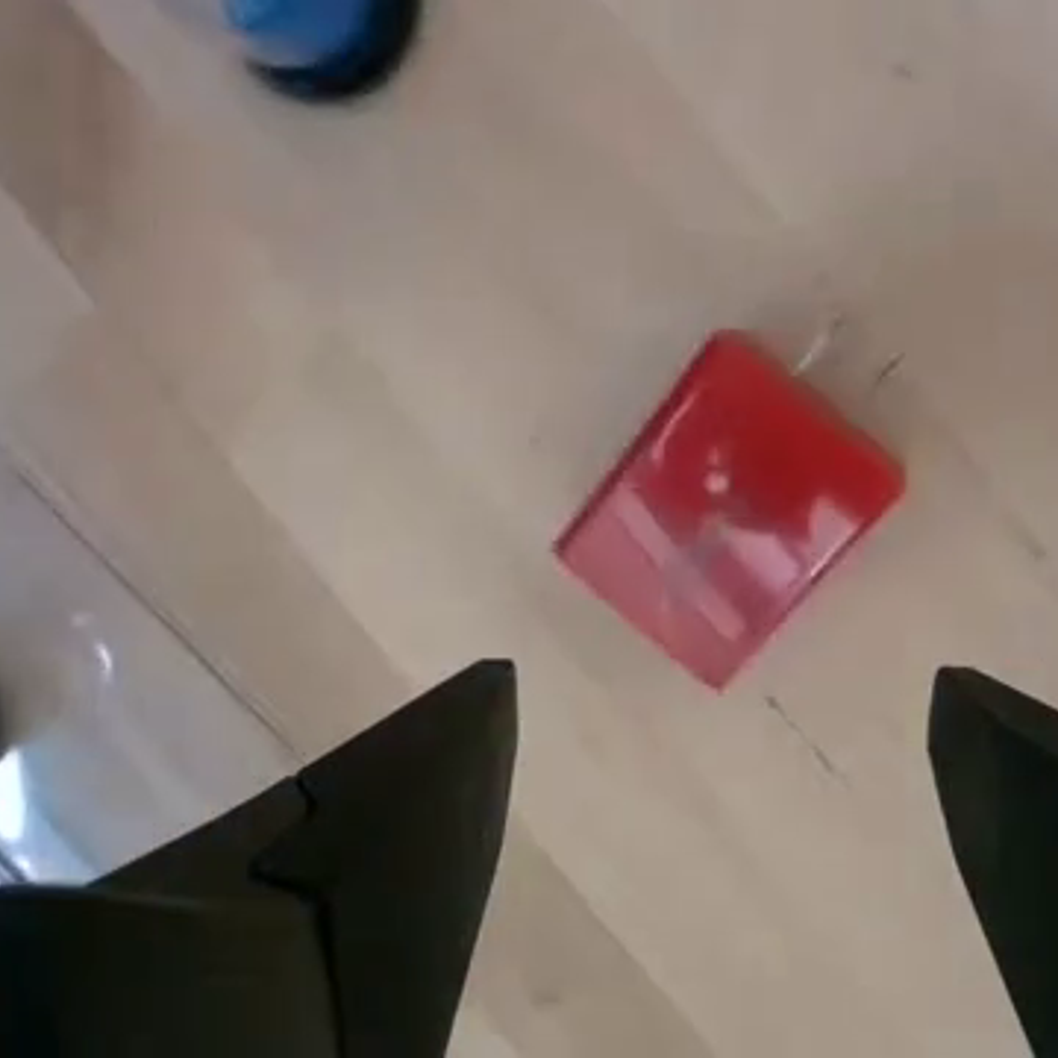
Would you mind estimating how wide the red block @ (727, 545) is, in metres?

Looks like 0.057 m.

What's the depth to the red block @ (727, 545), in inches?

Looks like 7.1 in.

